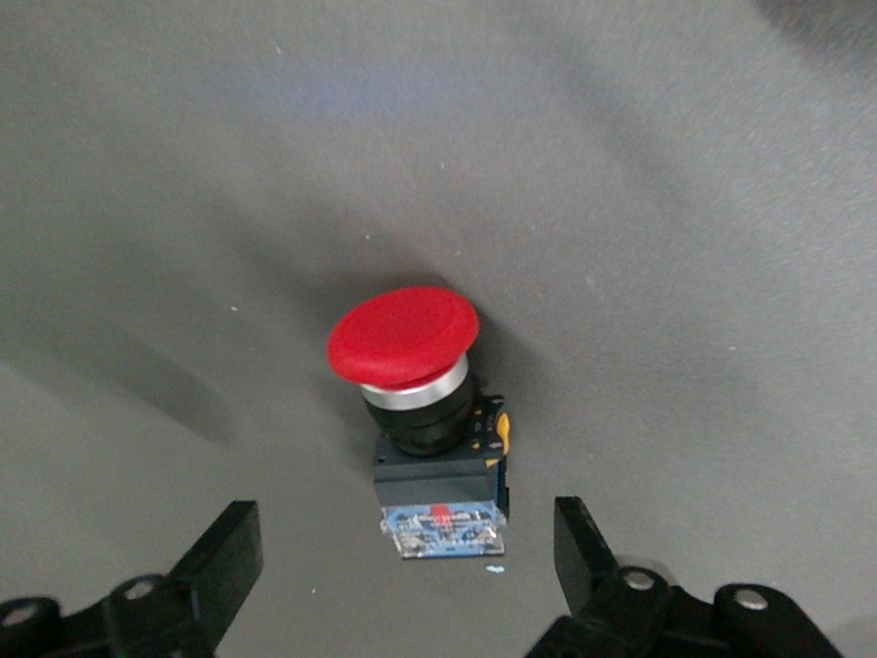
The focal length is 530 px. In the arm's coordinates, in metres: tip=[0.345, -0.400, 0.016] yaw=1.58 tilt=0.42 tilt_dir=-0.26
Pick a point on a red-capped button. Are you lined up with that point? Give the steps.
Red-capped button: at (406, 336)
Going straight down, the gripper lands at: (419, 489)
Error right in the image: about 0.004 m
Error up in the image: about 0.072 m
Image right, in the arm's axes = (cos(yaw), sin(yaw)) = (cos(1.58), sin(1.58)) = (-0.009, 1.000)
Image up, in the arm's axes = (-sin(yaw), cos(yaw)) = (-1.000, -0.009)
Move = error right * image right + error up * image up = 0.004 * (-0.009, 1.000) + 0.072 * (-1.000, -0.009) = (-0.072, 0.003) m
New position = tip + move = (0.345, -0.400) + (-0.072, 0.003) = (0.273, -0.397) m
Length of the move = sqrt((-0.072)^2 + 0.003^2) = 0.072 m
Lined up (within 0.02 m)? 0.072 >= 0.02, so no
